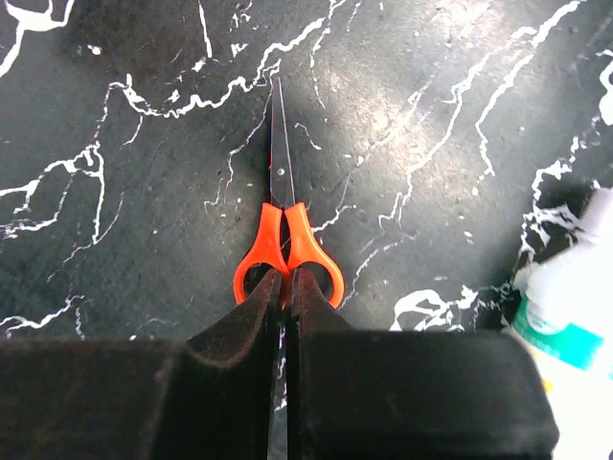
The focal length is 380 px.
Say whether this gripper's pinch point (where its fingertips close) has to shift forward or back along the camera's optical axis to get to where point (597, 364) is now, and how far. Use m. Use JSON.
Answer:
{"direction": "back", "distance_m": 0.027}

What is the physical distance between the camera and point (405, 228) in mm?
154

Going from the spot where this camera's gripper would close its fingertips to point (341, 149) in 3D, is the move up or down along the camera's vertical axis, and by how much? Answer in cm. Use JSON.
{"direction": "up", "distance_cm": 4.9}

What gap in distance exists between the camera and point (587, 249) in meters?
0.13

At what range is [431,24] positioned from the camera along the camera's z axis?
134mm

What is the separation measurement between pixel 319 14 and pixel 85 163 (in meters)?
0.11

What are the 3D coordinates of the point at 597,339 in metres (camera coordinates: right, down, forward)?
(0.095, 0.035, 0.122)

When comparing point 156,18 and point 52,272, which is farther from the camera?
point 52,272

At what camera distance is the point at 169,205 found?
152 millimetres

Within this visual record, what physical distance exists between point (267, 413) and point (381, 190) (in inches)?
3.65

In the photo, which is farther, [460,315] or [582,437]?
[460,315]

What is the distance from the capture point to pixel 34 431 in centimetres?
2.9

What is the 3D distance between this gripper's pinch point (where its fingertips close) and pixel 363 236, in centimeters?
3.5

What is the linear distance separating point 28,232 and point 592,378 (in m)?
0.22

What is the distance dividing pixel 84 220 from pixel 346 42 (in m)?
0.12

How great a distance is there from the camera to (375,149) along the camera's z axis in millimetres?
146

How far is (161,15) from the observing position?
0.13 meters

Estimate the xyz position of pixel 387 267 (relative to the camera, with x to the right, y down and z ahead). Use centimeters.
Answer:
(3.4, 1.4, 15.9)

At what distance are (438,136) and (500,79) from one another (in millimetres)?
30

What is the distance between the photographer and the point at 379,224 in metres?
0.15

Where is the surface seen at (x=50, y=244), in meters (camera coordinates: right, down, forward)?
(-0.108, 0.005, 0.157)

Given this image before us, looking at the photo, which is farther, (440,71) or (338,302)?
(338,302)

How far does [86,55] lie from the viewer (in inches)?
5.40

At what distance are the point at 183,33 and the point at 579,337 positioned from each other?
17.3 centimetres

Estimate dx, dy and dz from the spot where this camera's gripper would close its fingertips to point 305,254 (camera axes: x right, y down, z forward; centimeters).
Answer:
(0.7, -0.8, 0.3)
